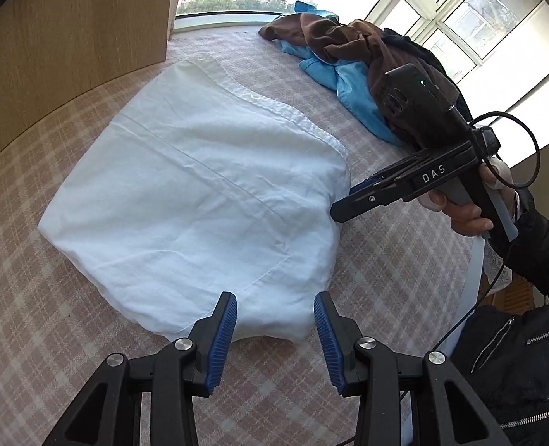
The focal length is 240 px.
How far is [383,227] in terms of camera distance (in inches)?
10.24

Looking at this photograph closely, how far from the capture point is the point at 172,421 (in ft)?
0.128

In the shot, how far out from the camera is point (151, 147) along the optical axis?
0.160m

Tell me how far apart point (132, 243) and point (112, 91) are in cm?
20.6

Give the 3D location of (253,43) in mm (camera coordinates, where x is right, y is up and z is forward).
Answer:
(-35, 304, 317)

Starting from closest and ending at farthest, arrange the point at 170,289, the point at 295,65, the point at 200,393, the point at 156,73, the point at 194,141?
1. the point at 200,393
2. the point at 170,289
3. the point at 194,141
4. the point at 156,73
5. the point at 295,65

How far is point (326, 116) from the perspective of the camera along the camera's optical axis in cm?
29.7

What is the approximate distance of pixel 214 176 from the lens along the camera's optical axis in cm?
16.3

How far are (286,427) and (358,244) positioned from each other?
0.194 metres

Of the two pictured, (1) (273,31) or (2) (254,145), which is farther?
(1) (273,31)

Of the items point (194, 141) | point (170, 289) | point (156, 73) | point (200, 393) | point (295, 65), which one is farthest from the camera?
point (295, 65)

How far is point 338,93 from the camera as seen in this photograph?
1.061 feet

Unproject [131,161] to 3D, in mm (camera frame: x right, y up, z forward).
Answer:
(-109, 48, 154)

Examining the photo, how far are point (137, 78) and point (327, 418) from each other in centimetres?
42.4

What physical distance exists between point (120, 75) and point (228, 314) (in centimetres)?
31.1

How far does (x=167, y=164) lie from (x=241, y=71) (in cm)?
20.4

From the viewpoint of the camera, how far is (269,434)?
0.458 ft

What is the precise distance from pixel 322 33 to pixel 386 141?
220 millimetres

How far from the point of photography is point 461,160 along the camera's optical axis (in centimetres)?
11.6

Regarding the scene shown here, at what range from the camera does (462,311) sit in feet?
0.906

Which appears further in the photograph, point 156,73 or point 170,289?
point 156,73

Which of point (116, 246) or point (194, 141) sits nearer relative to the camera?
point (116, 246)

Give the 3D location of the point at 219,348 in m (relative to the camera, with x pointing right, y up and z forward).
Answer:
(-0.021, -0.047, 0.080)
